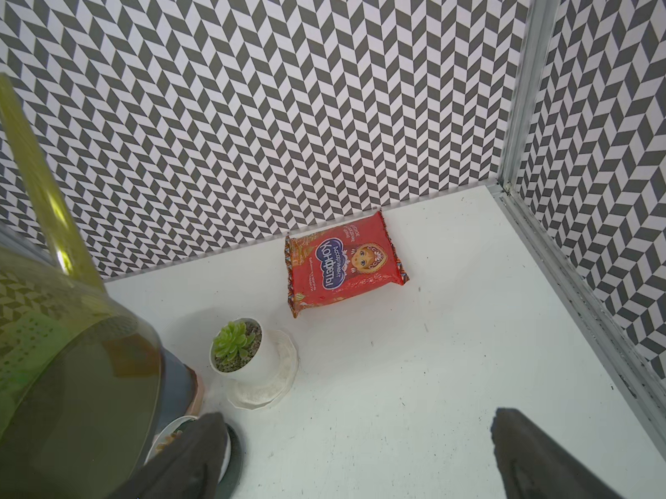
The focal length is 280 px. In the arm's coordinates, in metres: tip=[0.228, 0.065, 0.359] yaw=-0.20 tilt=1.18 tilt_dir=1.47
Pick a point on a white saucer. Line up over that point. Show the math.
White saucer: at (280, 379)
Where the gripper would land: (397, 489)
Offset right in the image: about -0.173 m
Offset up in the image: about 0.135 m
Image right, in the arm's axes = (cos(yaw), sin(yaw)) = (cos(-0.20), sin(-0.20)) = (0.980, -0.199)
Image up, in the arm's axes = (-sin(yaw), cos(yaw)) = (0.199, 0.980)
Move = offset right * image right + offset up * image up = -0.173 * (0.980, -0.199) + 0.135 * (0.199, 0.980) = (-0.143, 0.167) m
Goal = tip + move = (0.228, 0.065) + (-0.143, 0.167) = (0.085, 0.232) m
Length of the move = sqrt((-0.143)^2 + 0.167^2) = 0.220 m
Lined up already (within 0.02 m)? 0.220 >= 0.02, so no
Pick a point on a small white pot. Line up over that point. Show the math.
Small white pot: at (254, 365)
Where the gripper would land: (397, 489)
Offset right in the image: about -0.192 m
Offset up in the image: about 0.136 m
Image right, in the arm's axes = (cos(yaw), sin(yaw)) = (cos(-0.20), sin(-0.20)) = (0.980, -0.199)
Image up, in the arm's axes = (-sin(yaw), cos(yaw)) = (0.199, 0.980)
Move = offset right * image right + offset up * image up = -0.192 * (0.980, -0.199) + 0.136 * (0.199, 0.980) = (-0.161, 0.171) m
Goal = tip + move = (0.228, 0.065) + (-0.161, 0.171) = (0.067, 0.236) m
Length of the move = sqrt((-0.161)^2 + 0.171^2) = 0.235 m
Lined up already (within 0.02 m)? 0.235 >= 0.02, so no
